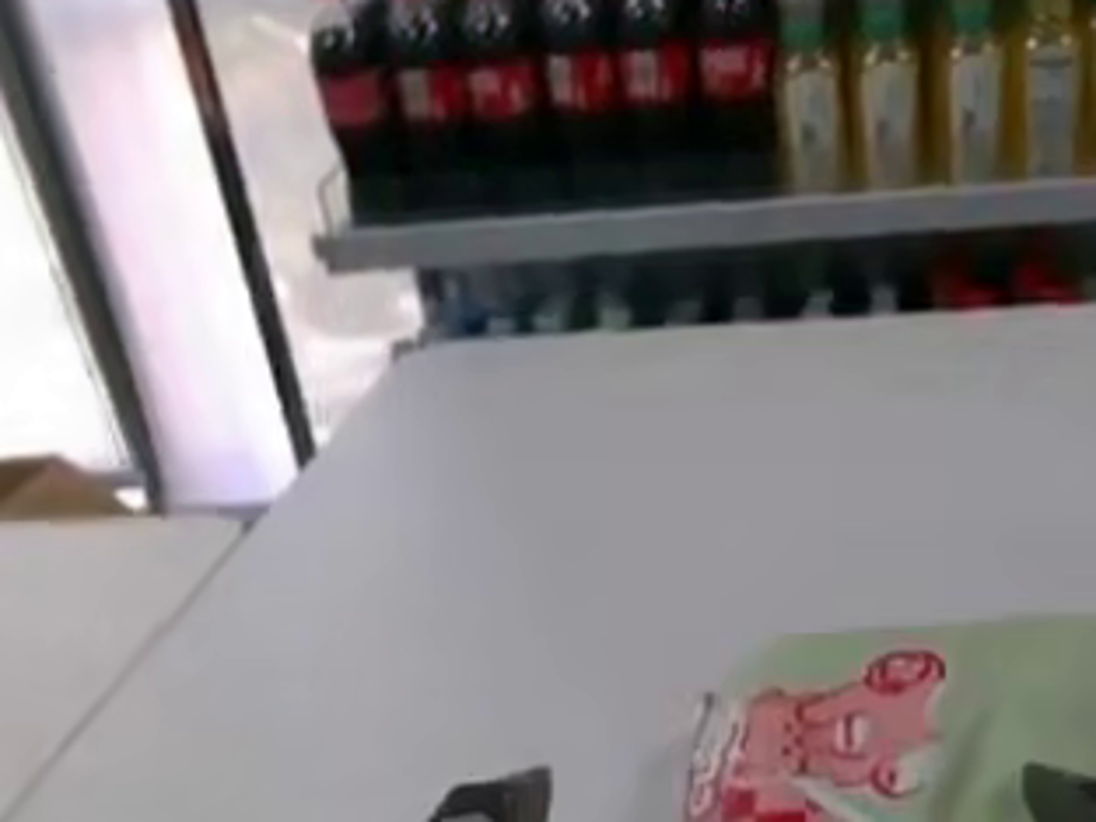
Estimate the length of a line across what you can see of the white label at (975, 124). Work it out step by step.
True span ≈ 11.0 cm
Edges: (975, 54), (975, 180)
Span in the image = 180 − 54 = 126 px
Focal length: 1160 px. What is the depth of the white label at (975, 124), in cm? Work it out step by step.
Depth = focal length × true span ÷ span in the image = 1160 × 11.0 ÷ 126 = 101.3 cm
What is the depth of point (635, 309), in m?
1.298
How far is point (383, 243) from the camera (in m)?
1.124
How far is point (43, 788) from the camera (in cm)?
32.8
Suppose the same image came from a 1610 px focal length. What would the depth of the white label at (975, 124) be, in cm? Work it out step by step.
Depth = focal length × true span ÷ span in the image = 1610 × 11.0 ÷ 126 = 140.6 cm
